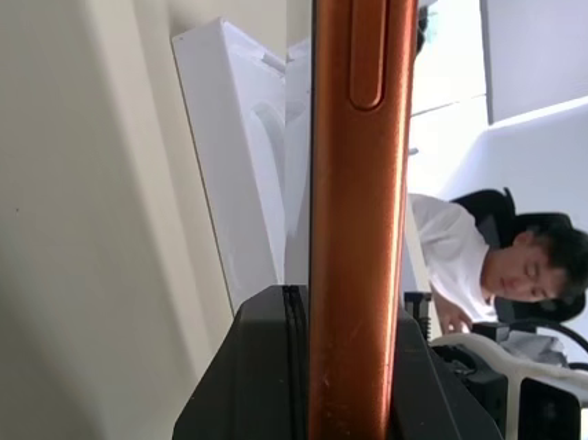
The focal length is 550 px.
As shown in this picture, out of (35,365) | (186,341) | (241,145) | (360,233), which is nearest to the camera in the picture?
(360,233)

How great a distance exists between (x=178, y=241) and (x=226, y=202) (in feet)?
0.11

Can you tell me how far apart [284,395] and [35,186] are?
0.290 feet

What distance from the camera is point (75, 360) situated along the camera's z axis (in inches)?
4.69

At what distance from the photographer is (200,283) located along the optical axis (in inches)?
7.44

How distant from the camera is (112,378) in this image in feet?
0.42

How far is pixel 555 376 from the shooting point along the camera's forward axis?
25.2cm

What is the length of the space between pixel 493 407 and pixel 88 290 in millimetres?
215

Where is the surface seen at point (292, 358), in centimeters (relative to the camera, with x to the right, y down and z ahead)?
(0.0, 1.8, 7.1)

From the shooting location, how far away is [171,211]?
7.20 inches

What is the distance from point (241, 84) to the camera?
244mm

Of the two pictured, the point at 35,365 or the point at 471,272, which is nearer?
the point at 35,365

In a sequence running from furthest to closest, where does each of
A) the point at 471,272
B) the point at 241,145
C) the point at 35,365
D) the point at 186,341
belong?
the point at 471,272
the point at 241,145
the point at 186,341
the point at 35,365

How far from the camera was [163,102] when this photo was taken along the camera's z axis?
197mm

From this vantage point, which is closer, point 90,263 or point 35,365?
point 35,365

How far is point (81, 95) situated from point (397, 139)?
0.12m

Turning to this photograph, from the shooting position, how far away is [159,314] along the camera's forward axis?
159 millimetres

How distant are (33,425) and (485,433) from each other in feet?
0.28

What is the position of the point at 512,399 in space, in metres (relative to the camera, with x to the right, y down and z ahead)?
(0.107, 0.088, 0.266)

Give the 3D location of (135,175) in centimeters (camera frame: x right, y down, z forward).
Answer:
(-4.9, -1.4, 16.7)

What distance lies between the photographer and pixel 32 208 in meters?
0.12

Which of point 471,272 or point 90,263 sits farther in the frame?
point 471,272

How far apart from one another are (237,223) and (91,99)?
2.97 inches
